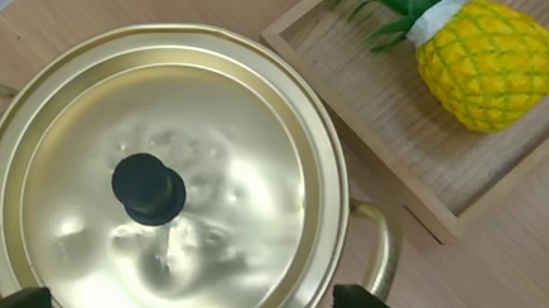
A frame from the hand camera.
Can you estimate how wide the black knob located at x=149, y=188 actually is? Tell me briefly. It's about 2.4 cm across.
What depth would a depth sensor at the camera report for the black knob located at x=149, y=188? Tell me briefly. It's about 19.5 cm away.
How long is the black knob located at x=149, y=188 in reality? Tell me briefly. 3.4 cm end to end.
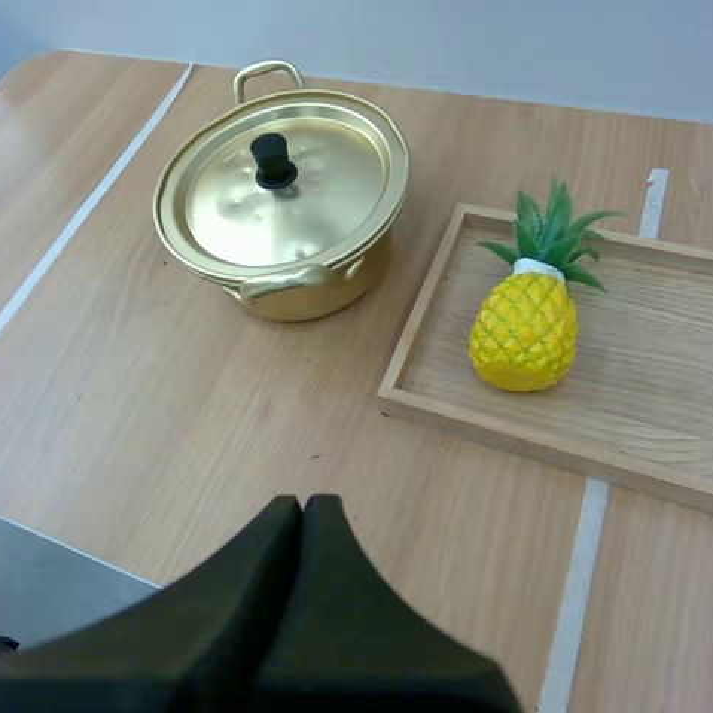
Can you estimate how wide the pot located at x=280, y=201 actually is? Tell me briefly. It's about 16.7 cm across.
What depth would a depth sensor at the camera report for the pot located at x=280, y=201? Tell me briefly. It's about 36.1 cm away.
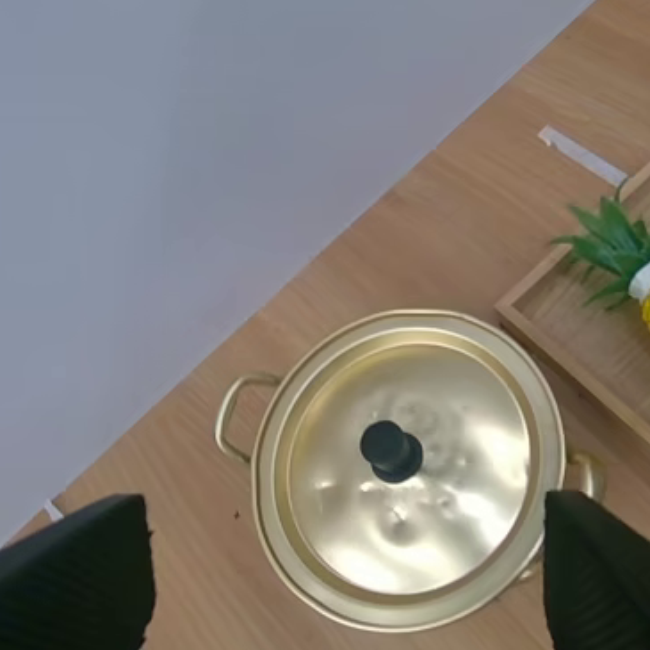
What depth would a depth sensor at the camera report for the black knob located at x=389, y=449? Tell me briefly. It's about 33.7 cm away.
